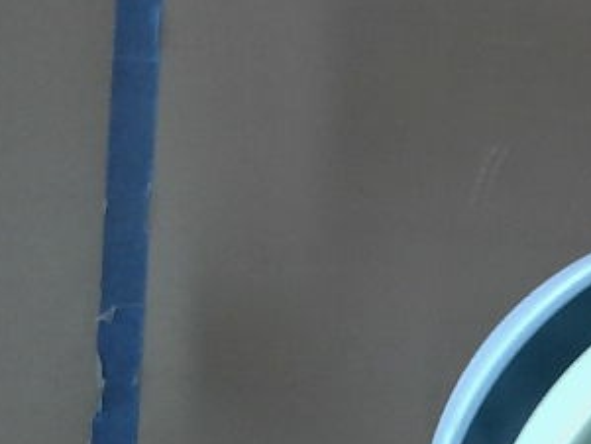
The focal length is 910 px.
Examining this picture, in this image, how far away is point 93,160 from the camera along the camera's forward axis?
20.9 centimetres

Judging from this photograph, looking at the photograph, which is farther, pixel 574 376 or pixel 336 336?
pixel 336 336

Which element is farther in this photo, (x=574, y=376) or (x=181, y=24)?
(x=181, y=24)

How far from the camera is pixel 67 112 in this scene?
208 mm

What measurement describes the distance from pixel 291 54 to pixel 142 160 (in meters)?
0.041

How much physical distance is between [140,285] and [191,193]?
24 mm

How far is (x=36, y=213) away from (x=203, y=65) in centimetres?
4.9

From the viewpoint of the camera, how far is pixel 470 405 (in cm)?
20.9

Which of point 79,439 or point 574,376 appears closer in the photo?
point 574,376

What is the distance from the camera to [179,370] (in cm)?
21.4

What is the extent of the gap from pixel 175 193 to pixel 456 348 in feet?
0.247

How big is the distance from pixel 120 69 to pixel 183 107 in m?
0.015

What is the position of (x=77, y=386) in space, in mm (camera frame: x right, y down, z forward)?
(-50, 38, 213)

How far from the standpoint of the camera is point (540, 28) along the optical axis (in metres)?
0.213

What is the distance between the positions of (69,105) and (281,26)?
49 millimetres

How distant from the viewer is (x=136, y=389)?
0.214 meters

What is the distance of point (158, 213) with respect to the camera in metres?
0.211

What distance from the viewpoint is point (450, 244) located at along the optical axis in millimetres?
215

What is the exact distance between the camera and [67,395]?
0.699 feet

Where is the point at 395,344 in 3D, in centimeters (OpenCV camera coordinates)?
(2.4, 2.9, 21.6)

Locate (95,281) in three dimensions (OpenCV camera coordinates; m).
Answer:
(-0.045, 0.014, 0.211)
